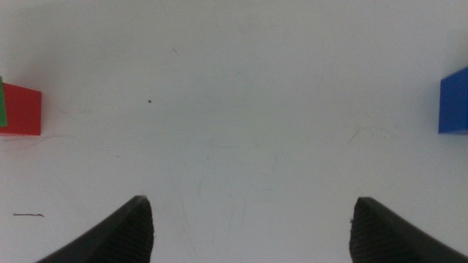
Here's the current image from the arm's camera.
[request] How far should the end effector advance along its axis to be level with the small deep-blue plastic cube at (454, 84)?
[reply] ~0.182 metres
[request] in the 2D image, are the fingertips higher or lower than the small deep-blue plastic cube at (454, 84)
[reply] lower
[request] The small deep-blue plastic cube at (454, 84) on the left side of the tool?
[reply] no
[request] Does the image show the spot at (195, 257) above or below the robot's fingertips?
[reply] below
